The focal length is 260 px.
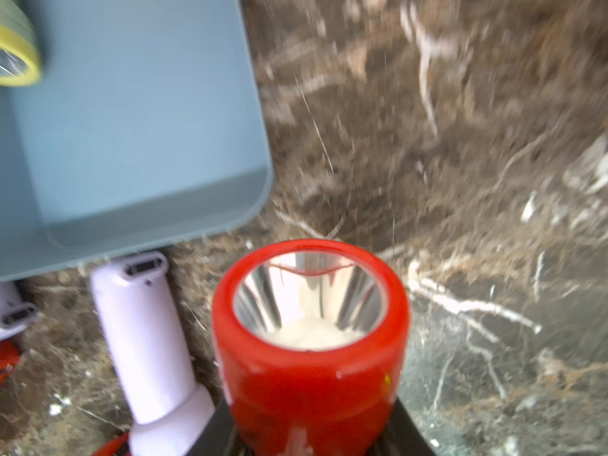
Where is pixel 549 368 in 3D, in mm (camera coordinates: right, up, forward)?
(151, -80, 153)

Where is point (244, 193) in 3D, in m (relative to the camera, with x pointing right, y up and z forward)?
(-0.038, 0.021, 0.166)

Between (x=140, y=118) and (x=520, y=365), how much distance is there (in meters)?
0.282

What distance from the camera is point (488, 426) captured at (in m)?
0.160

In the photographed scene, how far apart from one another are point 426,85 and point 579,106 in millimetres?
85

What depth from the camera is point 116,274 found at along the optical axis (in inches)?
5.63

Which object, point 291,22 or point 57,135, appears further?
point 57,135

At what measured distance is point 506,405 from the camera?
158 millimetres

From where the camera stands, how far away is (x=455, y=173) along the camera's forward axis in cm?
15.1

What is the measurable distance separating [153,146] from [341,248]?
0.508 ft

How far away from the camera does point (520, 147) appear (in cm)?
14.6

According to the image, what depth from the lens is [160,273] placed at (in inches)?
6.30

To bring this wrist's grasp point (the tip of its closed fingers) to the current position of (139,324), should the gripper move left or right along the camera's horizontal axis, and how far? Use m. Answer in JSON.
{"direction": "left", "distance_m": 0.097}

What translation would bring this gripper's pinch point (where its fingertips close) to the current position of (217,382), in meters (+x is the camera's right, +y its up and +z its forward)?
(-0.063, -0.051, 0.086)

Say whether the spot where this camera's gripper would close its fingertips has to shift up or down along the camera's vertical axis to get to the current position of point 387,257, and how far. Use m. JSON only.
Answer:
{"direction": "up", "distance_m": 0.033}

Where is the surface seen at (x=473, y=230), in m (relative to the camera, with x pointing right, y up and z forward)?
(0.103, -0.001, 0.152)

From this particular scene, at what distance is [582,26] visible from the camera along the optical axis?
13.7 centimetres

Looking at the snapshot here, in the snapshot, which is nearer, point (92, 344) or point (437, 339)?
point (437, 339)

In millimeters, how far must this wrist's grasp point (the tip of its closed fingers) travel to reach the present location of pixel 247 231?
97

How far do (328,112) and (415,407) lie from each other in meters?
0.144

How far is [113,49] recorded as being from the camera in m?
0.168

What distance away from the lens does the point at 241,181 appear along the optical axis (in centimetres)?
16.5

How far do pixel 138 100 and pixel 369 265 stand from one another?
181mm

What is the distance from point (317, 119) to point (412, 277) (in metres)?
0.110

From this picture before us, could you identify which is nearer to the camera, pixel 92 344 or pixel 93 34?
pixel 93 34
